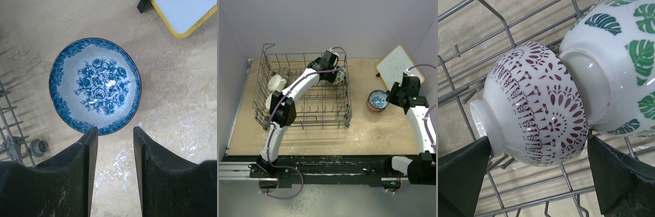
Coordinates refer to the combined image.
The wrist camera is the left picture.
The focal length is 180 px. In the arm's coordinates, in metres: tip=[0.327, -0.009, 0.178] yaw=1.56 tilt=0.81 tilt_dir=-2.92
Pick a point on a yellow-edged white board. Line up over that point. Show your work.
Yellow-edged white board: pixel (186, 13)
Spot straight below the gripper: (128, 118)
Error right in the image ~ 0.069 m
Error up in the image ~ 0.134 m
Image right, in the arm's axes = (cos(yaw), sin(yaw)) = (cos(1.56), sin(1.56)) = (0.011, 1.000)
Image up, in the arm's axes = (-sin(yaw), cos(yaw)) = (-1.000, 0.011)
Move = error right * image right + error up * image up = 0.069 * (0.011, 1.000) + 0.134 * (-1.000, 0.011) = (-0.133, 0.070) m
Target = tip + move = (0.327, -0.009) + (-0.133, 0.070) = (0.194, 0.061) m
Distance to move = sqrt((-0.133)**2 + 0.070**2) = 0.150 m
Lined up before moving (within 0.02 m)? 0.150 >= 0.02, so no
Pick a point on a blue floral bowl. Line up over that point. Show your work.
Blue floral bowl: pixel (95, 87)
Spot straight below the gripper: (128, 118)
Error right in the image ~ -0.055 m
Error up in the image ~ 0.039 m
Image right, in the arm's axes = (cos(yaw), sin(yaw)) = (cos(1.56), sin(1.56)) = (0.011, 1.000)
Image up, in the arm's axes = (-sin(yaw), cos(yaw)) = (-1.000, 0.011)
Move = error right * image right + error up * image up = -0.055 * (0.011, 1.000) + 0.039 * (-1.000, 0.011) = (-0.040, -0.055) m
Target = tip + move = (0.327, -0.009) + (-0.040, -0.055) = (0.287, -0.064) m
Distance to move = sqrt((-0.040)**2 + (-0.055)**2) = 0.068 m
Lined up before moving (within 0.02 m)? 0.068 >= 0.02, so no
